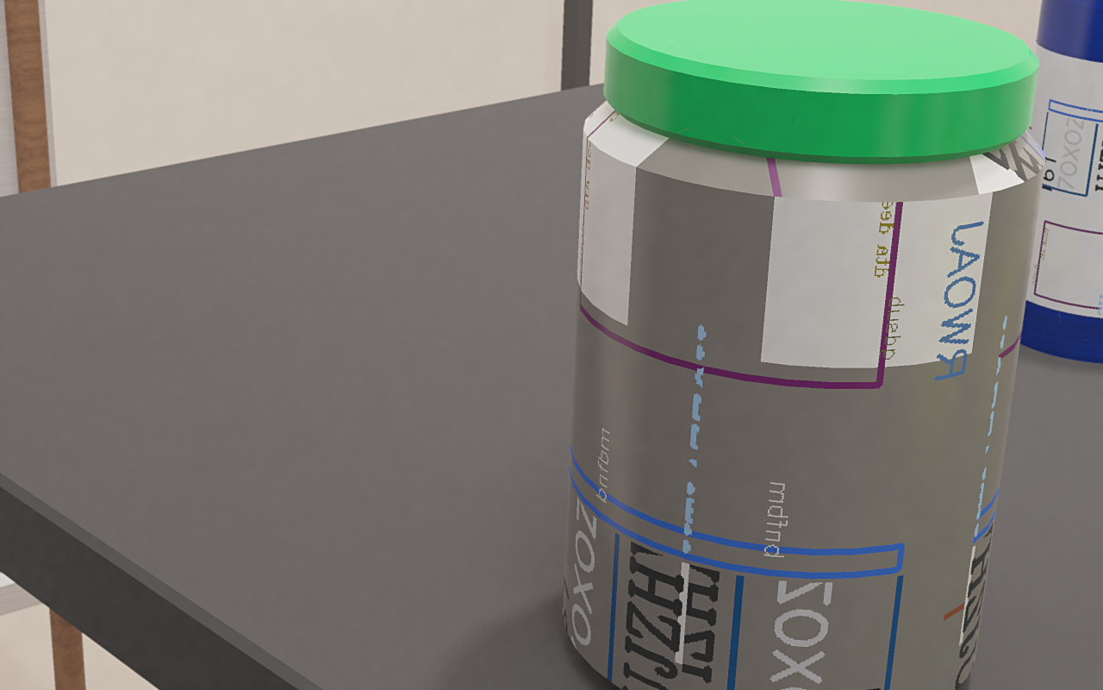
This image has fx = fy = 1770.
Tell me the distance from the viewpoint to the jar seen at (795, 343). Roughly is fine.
0.31m.
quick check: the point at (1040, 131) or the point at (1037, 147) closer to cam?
The point at (1037, 147).
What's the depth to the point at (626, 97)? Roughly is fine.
0.32m.
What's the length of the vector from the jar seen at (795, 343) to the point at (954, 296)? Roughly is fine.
0.03m.
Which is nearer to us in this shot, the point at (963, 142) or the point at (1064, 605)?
The point at (963, 142).
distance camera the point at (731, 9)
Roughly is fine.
0.36m.
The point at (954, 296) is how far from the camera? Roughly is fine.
0.31m.
